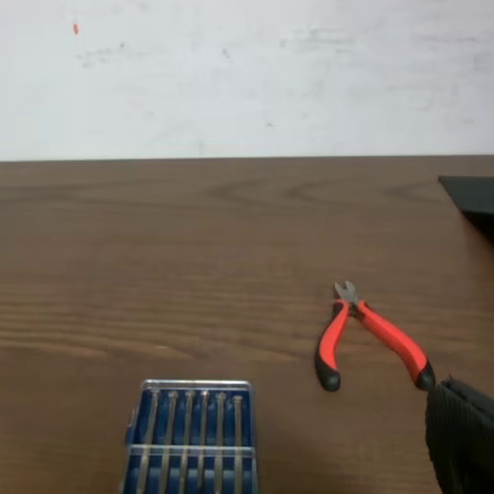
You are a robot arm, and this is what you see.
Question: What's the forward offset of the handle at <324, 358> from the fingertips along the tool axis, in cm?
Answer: 17

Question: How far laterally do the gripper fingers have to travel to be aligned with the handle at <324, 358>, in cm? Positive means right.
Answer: 8

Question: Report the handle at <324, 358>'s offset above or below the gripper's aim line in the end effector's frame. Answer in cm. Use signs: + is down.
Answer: 13

